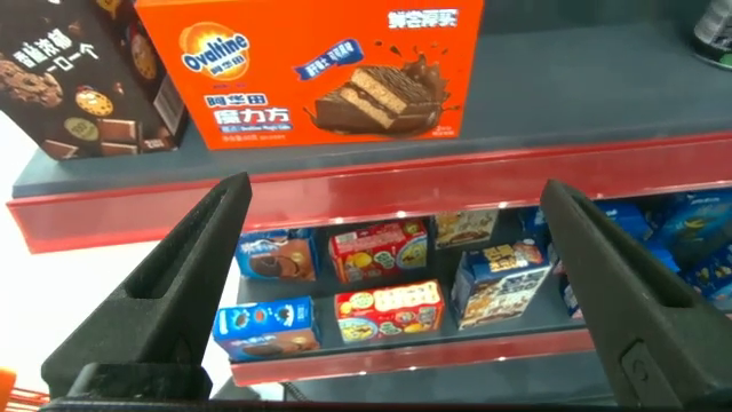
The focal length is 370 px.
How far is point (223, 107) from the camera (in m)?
0.22
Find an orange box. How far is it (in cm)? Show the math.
Pixel: (310, 69)
Opposite edges: (170, 74), (469, 74)
Size in pixels = 469 - 170 = 299 px
True size: about 16.4 cm
Depth = focal length * true size / size in pixels = 370 * 16.4 / 299 = 20.3 cm
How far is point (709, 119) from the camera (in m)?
0.24
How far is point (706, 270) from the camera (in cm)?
52.1
